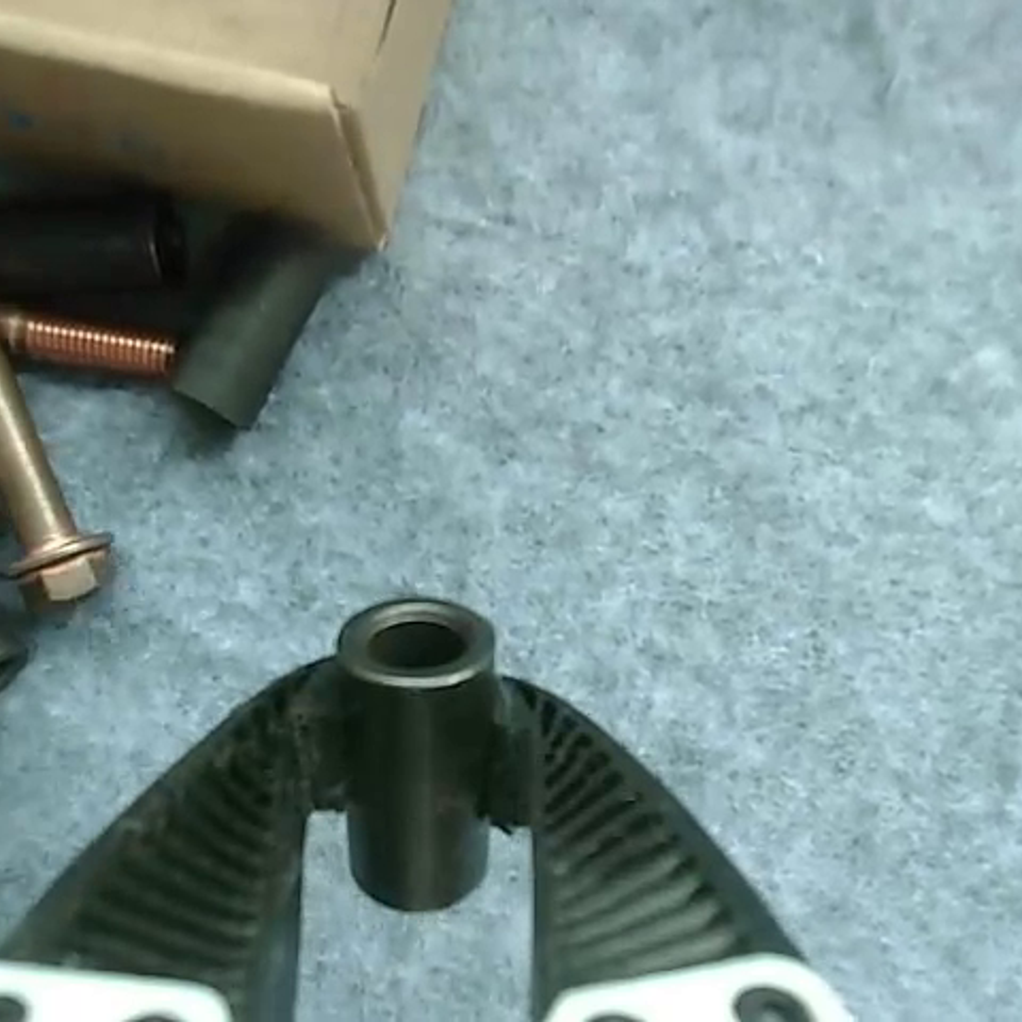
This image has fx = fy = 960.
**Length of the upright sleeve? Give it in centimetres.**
3.9

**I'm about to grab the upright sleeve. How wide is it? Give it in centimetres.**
1.9

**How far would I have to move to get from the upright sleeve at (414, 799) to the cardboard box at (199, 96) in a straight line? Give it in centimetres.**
10.0

